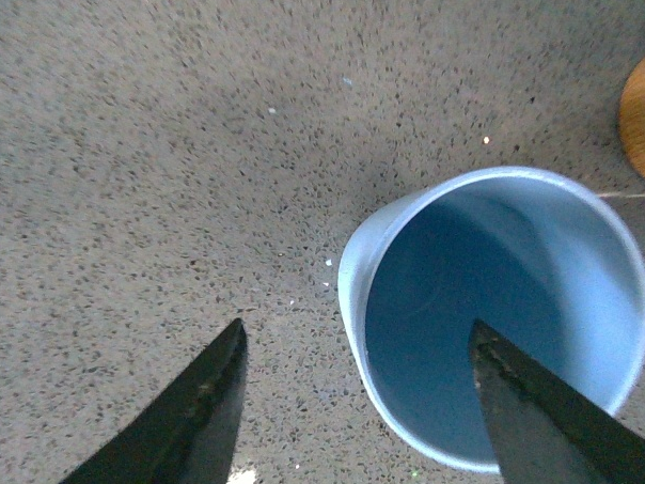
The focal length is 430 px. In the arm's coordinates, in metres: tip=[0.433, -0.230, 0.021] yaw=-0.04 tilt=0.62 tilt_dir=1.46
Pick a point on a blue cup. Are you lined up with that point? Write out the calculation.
Blue cup: pixel (513, 248)
Spot straight below the gripper: (348, 333)
Offset right in the image ≈ 0.063 m
Offset up in the image ≈ 0.025 m
Image right, in the arm's axes = (cos(yaw), sin(yaw)) = (cos(-0.04), sin(-0.04)) = (0.999, -0.040)
Image up, in the arm's axes = (-sin(yaw), cos(yaw)) = (0.040, 0.999)
Move = offset right × image right + offset up × image up = 0.063 × (0.999, -0.040) + 0.025 × (0.040, 0.999) = (0.064, 0.022) m
Goal = tip + move = (0.433, -0.230) + (0.064, 0.022) = (0.497, -0.208) m
Length of the move = √(0.064² + 0.022²) = 0.068 m
Lined up (within 0.02 m)? 0.068 ≥ 0.02, so no
